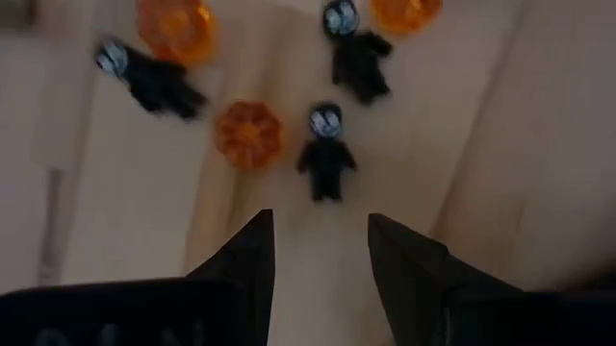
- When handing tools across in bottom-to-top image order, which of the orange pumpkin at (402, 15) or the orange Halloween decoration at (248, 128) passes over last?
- The orange pumpkin
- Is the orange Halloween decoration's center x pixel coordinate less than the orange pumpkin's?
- Yes
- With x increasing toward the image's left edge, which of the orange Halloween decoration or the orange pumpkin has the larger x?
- The orange Halloween decoration
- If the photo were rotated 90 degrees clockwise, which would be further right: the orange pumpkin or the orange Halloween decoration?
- The orange pumpkin
